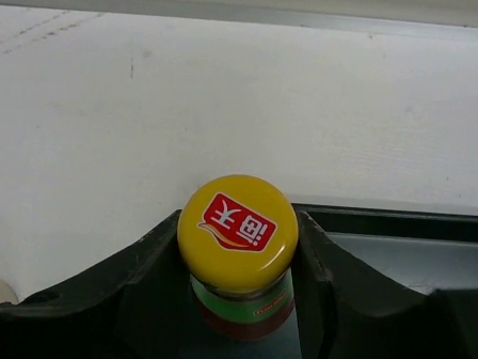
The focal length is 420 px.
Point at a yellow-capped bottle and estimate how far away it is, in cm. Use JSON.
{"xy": [238, 233], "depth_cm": 11.2}
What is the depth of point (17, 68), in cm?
39.4
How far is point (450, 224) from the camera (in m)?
0.311
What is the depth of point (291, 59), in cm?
38.9
